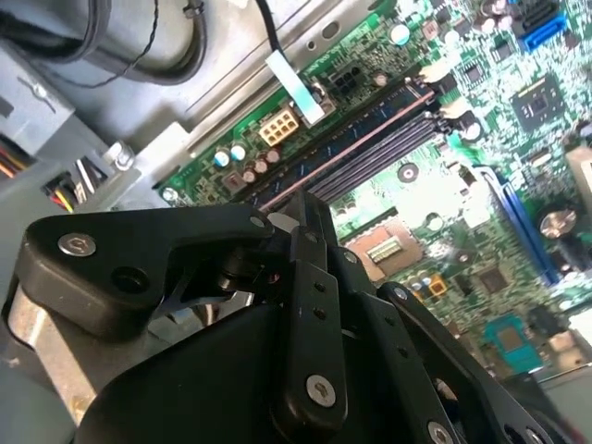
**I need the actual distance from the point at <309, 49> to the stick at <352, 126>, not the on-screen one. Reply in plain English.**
About 5 centimetres.

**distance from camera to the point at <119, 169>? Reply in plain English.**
The camera is 20 centimetres from the point at <119, 169>.

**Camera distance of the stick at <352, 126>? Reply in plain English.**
It's roughly 18 centimetres from the lens.

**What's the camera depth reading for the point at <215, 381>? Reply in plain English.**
Somewhere near 6 centimetres.

